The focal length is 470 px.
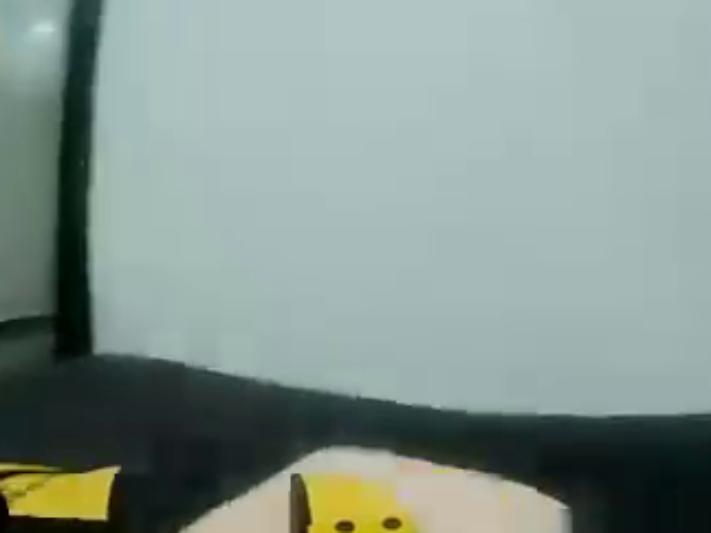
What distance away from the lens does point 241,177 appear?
60.6 centimetres

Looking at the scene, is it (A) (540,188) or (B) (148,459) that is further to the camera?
(A) (540,188)

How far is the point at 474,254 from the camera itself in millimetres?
501

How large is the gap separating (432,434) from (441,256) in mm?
190

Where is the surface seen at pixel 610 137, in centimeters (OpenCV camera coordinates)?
(28.0, -12.8, 42.8)

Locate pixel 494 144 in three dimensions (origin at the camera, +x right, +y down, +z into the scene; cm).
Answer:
(15.7, -12.8, 48.1)

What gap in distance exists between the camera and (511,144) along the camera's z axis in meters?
0.474

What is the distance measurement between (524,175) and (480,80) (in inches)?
4.43

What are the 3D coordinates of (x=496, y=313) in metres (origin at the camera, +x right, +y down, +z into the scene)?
(0.157, 0.050, 0.496)

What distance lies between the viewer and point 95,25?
27.53 inches

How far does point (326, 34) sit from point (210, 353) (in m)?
0.473

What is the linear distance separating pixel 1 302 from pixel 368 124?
2.113 ft

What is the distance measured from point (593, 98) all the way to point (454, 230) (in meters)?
0.218

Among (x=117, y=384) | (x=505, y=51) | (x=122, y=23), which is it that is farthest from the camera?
(x=122, y=23)

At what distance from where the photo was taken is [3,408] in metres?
0.413

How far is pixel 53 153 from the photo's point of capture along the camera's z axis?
68.9 cm

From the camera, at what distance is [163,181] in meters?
0.659

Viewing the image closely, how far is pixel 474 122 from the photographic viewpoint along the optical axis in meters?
0.488

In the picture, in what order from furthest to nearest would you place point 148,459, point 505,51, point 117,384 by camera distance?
point 117,384, point 505,51, point 148,459

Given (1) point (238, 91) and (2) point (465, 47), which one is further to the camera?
(1) point (238, 91)

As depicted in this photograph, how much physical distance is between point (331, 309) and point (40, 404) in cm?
38.0

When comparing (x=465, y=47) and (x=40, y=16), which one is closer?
(x=465, y=47)

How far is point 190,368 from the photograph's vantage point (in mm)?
662
